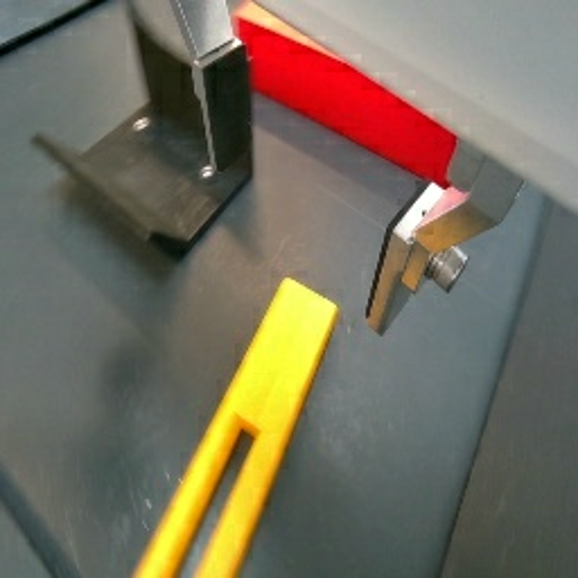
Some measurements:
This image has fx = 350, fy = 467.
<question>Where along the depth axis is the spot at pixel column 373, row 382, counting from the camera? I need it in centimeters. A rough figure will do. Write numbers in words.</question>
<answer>Twenty-one centimetres.</answer>
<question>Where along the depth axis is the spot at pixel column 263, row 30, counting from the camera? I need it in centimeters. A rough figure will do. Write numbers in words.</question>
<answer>Thirty-one centimetres.</answer>
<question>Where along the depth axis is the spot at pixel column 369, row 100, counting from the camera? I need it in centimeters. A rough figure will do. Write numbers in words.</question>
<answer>Twenty-nine centimetres.</answer>
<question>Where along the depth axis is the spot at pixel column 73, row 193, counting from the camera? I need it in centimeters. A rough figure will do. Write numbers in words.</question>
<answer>Twenty-eight centimetres.</answer>
